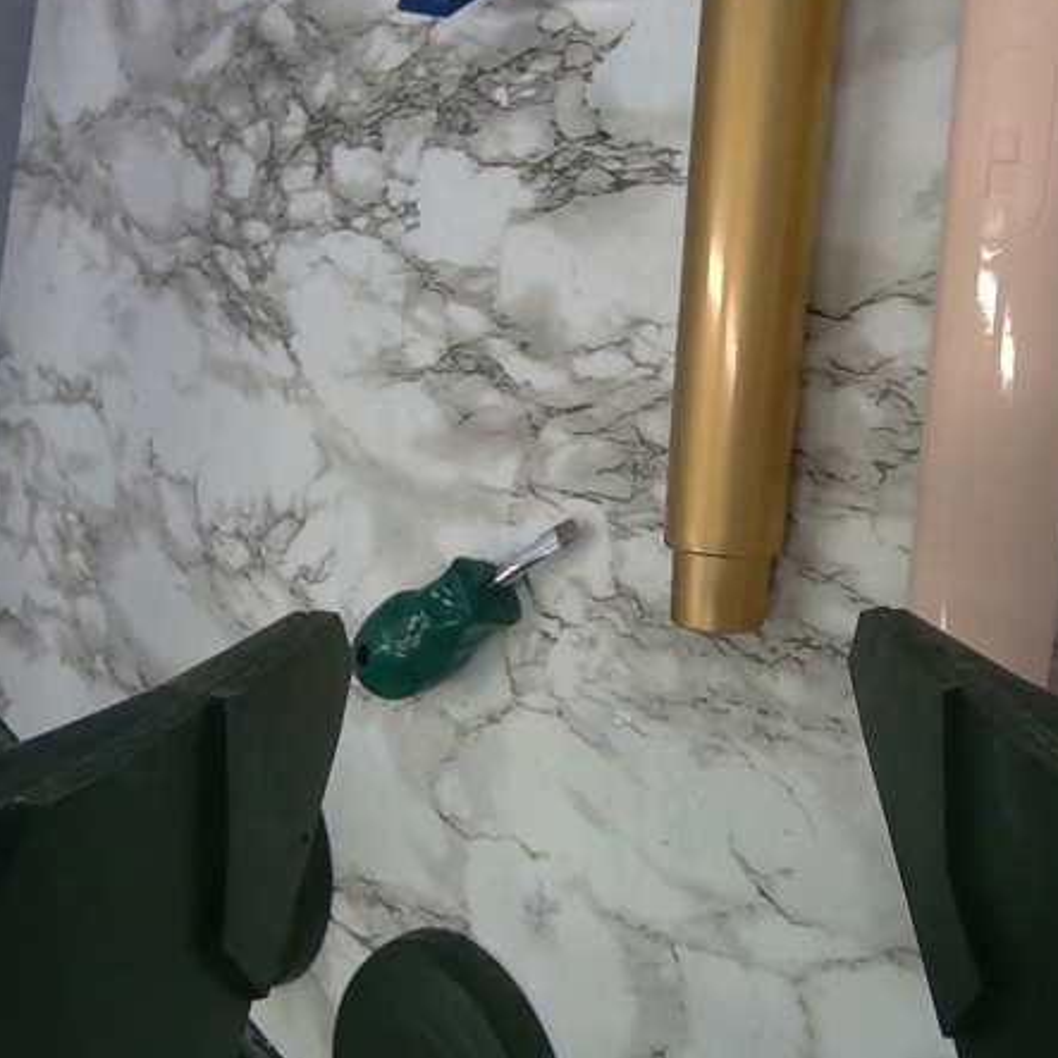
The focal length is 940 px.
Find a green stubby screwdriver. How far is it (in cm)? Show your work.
Location: (421, 636)
Endpoints: (447, 568), (488, 636)
Size in pixels = √((488 - 447)² + (636 - 568)²) = 79 px
True size ≈ 2.6 cm
Distance = focal length × true size / size in pixels = 940 × 2.6 / 79 = 30.9 cm
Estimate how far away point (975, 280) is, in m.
0.193
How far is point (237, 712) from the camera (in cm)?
10.8
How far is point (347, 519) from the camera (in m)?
0.373
